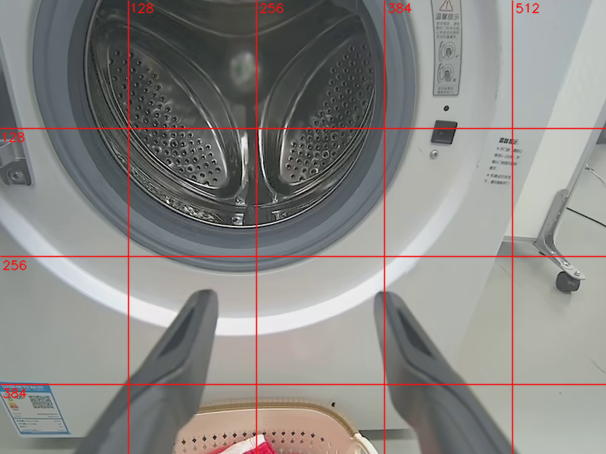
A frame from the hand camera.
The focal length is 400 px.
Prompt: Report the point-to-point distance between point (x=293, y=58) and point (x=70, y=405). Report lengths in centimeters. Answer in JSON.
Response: {"value_cm": 57.9}

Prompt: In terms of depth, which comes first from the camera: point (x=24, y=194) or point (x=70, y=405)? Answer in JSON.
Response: {"value": "point (x=24, y=194)"}

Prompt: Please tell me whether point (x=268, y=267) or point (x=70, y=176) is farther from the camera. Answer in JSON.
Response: {"value": "point (x=268, y=267)"}

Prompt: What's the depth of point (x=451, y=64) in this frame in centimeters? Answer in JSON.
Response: {"value_cm": 34.5}

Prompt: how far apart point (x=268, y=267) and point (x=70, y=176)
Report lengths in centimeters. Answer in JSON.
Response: {"value_cm": 20.6}

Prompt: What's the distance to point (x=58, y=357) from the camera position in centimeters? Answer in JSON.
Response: {"value_cm": 43.4}

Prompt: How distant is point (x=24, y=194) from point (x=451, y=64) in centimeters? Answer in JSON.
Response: {"value_cm": 39.6}

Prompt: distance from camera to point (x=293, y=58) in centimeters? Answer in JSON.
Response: {"value_cm": 62.8}

